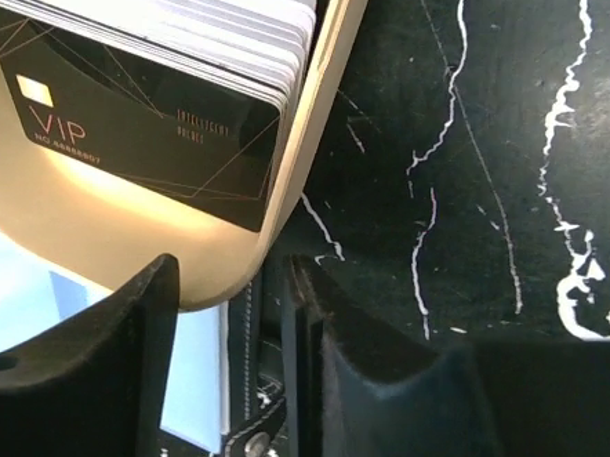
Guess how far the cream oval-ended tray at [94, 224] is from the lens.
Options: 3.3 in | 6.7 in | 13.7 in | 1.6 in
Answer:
6.7 in
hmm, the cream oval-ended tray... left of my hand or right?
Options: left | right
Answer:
left
